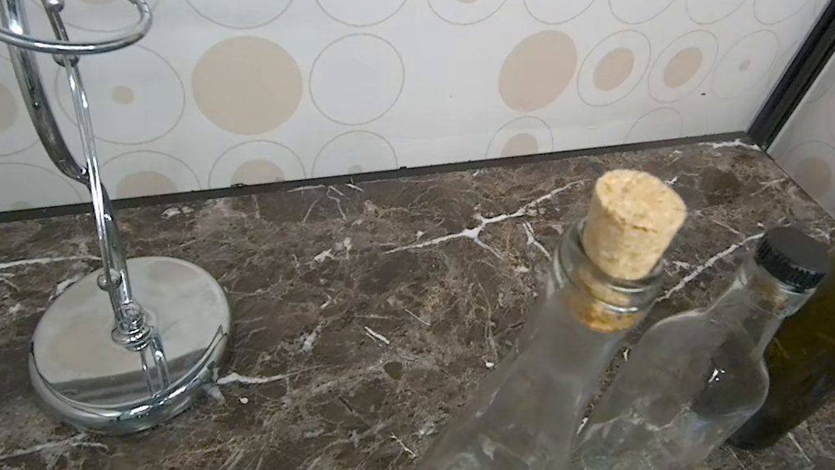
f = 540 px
Question: How wide does the hand have to open to take the cork at (636, 214) in centimetres? Roughly is fine. Digits only.
Answer: 2

Question: distance from the cork at (636, 214) to the chrome stand at (124, 359) in centimetres? Roughly is fine. Digits only.
Answer: 42

Question: Say which is more distant from the camera: the cork at (636, 214) or the chrome stand at (124, 359).
Answer: chrome stand

